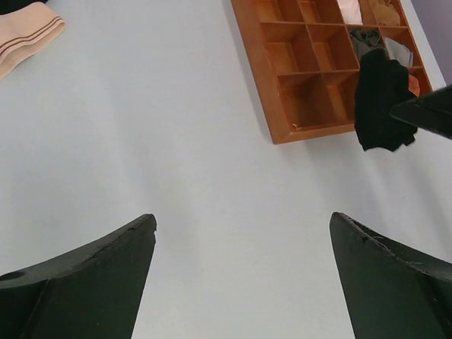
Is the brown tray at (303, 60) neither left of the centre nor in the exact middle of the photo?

yes

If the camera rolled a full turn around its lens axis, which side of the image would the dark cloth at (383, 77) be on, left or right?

right

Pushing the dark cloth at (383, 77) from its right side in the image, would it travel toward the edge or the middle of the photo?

the middle

